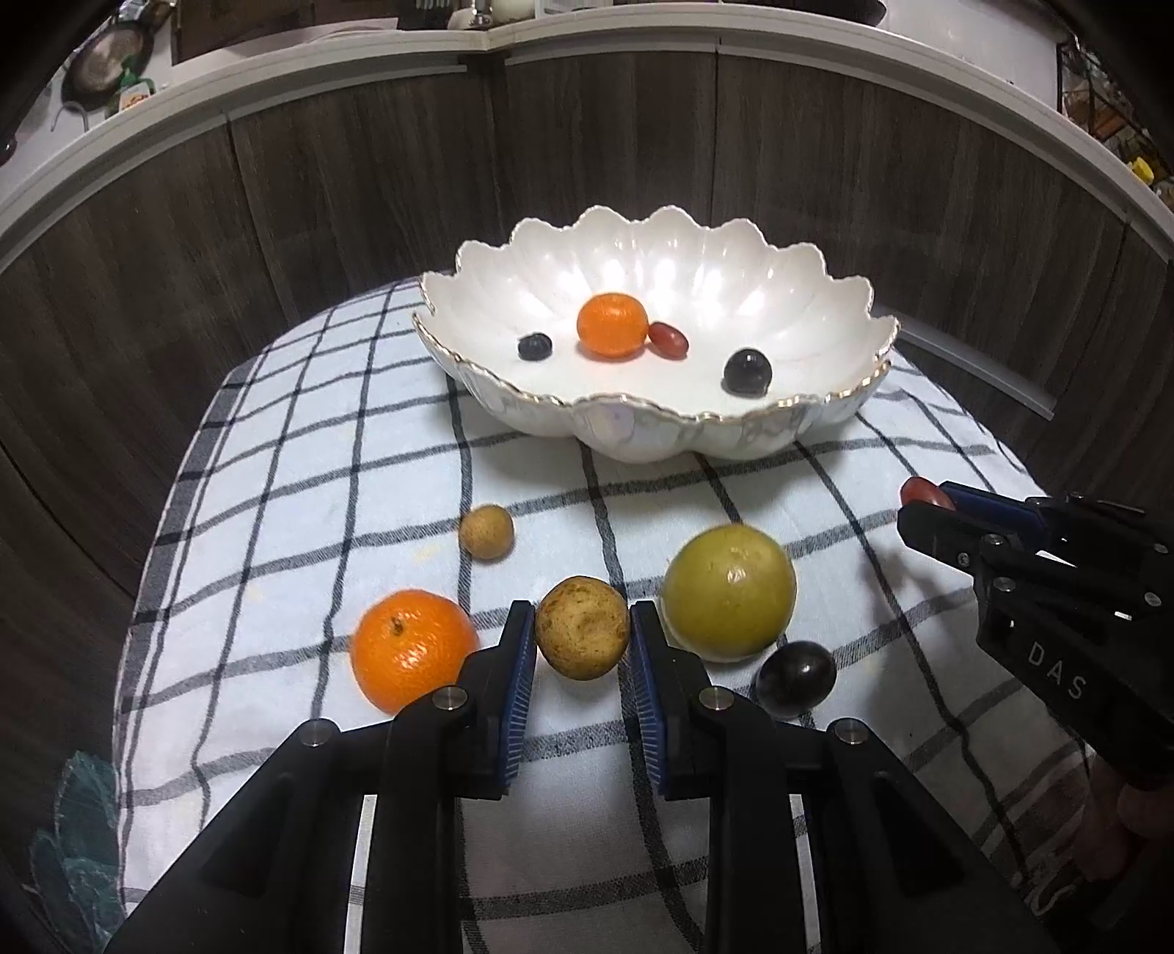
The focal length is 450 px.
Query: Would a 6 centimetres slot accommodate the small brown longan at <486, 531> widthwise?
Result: Yes.
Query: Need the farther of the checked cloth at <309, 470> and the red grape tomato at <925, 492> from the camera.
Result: checked cloth
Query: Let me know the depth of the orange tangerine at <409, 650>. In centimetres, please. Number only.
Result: 12.8
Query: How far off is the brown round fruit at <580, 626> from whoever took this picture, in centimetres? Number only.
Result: 10.7
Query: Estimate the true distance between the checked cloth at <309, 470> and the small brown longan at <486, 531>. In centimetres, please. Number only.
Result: 13.4
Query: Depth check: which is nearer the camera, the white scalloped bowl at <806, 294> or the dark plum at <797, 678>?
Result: dark plum
